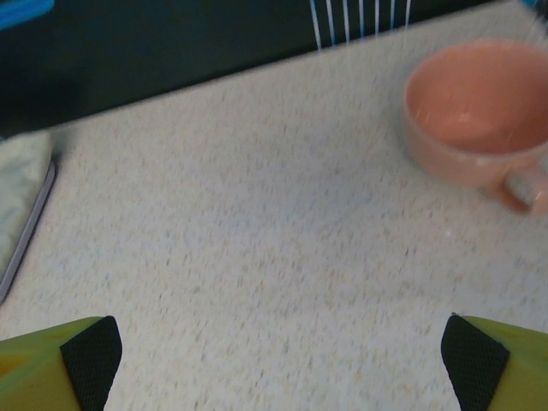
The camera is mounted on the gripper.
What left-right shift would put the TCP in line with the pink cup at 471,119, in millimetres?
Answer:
right 174
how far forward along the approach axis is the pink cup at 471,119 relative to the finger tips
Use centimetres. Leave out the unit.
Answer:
23.7
